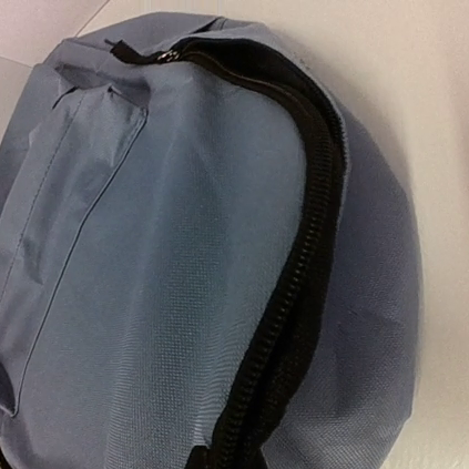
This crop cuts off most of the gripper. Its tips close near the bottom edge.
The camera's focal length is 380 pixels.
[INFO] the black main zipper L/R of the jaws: right
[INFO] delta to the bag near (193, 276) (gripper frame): 0.7 inches left, 0.6 inches up and 2.9 inches forward
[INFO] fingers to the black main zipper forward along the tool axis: 0.9 inches
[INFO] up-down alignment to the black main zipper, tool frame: 0.5 inches up
